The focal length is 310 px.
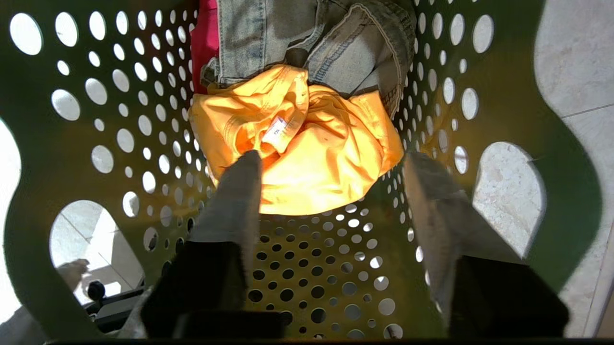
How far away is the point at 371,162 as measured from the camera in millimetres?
337

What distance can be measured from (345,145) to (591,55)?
428 millimetres

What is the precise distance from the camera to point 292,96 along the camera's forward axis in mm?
299

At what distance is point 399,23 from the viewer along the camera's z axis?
0.905 ft

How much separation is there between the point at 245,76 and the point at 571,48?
0.476 m

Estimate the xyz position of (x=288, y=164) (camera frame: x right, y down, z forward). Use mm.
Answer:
(-18, -9, 310)

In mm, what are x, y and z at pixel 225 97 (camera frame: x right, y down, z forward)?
(-75, -69, 285)

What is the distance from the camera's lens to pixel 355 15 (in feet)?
0.934

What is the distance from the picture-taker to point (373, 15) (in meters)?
0.271

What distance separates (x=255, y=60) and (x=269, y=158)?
0.094 metres

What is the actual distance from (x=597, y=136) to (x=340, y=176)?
49.2 cm

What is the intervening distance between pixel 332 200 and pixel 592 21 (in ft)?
1.472

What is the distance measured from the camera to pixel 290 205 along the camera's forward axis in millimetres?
348

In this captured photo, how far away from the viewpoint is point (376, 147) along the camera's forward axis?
0.332 metres

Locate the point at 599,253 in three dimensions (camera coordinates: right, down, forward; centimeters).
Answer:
(61.7, 16.9, 64.2)

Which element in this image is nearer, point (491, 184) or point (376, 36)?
point (376, 36)

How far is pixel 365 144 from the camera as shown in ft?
1.071

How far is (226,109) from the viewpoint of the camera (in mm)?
283

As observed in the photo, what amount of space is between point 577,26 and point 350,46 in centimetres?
37.3

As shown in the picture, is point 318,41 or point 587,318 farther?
point 587,318

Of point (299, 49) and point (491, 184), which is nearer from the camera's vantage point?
point (299, 49)
